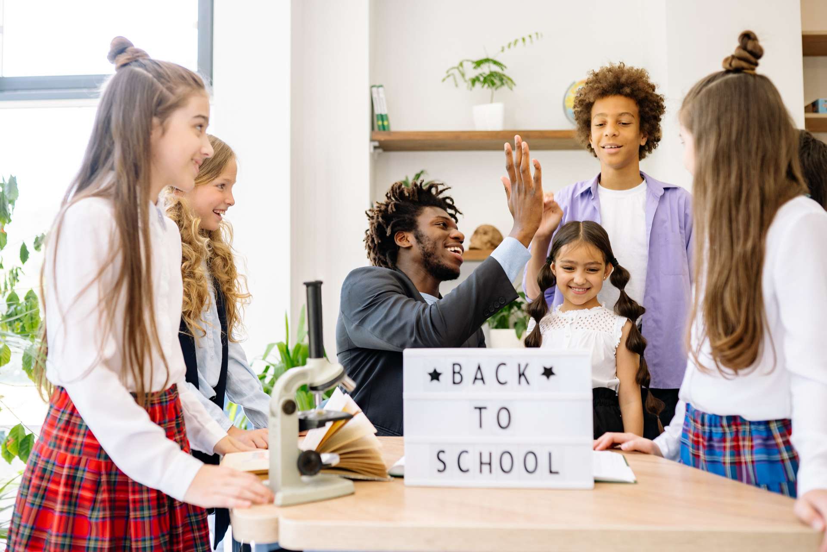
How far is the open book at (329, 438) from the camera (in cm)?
109.0
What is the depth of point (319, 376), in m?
1.000
